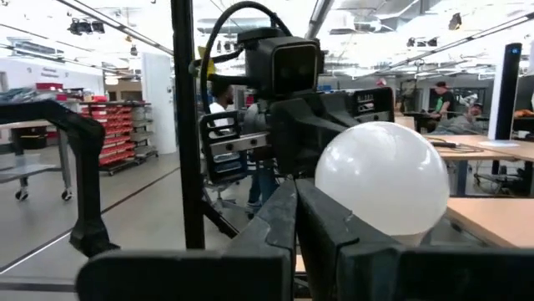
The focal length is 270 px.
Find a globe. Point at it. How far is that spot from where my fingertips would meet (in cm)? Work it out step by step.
Where the fingertips would meet: pixel (292, 193), depth ≈ 10.9 cm
Globe: pixel (384, 188), depth ≈ 11.3 cm
Ahead = object depth − fingertip depth = 11.3 − 10.9 = 0.4 cm
Right of the fingertips ≈ 3.9 cm
Down from the fingertips ≈ -0.1 cm
Total distance = √(ahead² + right² + down²) = √(0.4² + 3.9² + (-0.1)²) = 3.9 cm
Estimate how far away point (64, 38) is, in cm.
448.4
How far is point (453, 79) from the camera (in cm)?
467.9
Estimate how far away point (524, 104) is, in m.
2.86
